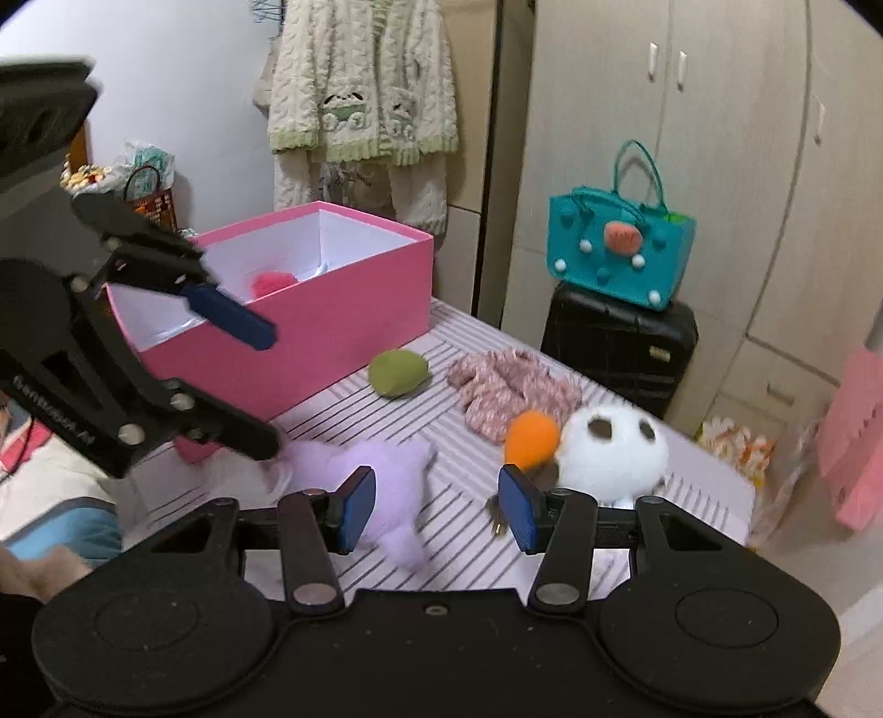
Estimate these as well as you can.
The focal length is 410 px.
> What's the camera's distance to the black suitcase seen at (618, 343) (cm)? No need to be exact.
That's 84 cm.
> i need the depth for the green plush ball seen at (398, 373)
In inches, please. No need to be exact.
Roughly 14 in from the viewpoint.
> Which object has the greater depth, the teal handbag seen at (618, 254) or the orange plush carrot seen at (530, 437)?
That's the teal handbag.
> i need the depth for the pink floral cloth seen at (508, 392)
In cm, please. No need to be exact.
Looks like 33 cm.
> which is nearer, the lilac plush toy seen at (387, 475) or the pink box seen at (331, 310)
Going with the lilac plush toy.
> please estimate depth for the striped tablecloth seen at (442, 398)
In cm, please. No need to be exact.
Somewhere near 36 cm.
